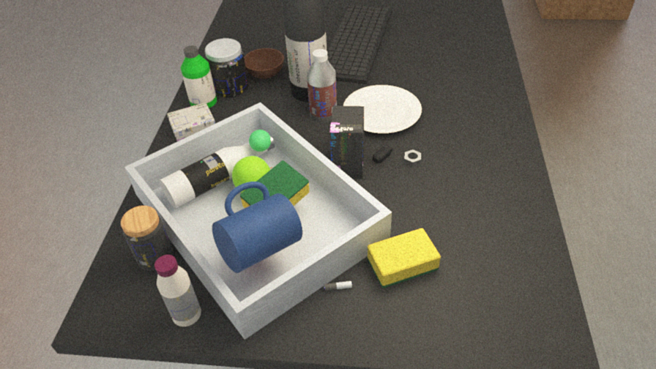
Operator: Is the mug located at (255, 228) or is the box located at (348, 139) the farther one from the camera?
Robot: box
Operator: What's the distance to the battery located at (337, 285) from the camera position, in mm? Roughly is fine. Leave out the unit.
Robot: 876
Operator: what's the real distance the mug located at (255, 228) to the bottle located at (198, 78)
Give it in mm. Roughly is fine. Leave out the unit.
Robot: 516
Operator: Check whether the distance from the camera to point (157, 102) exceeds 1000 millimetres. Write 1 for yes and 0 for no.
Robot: 1
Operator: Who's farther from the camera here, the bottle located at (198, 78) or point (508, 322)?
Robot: bottle located at (198, 78)
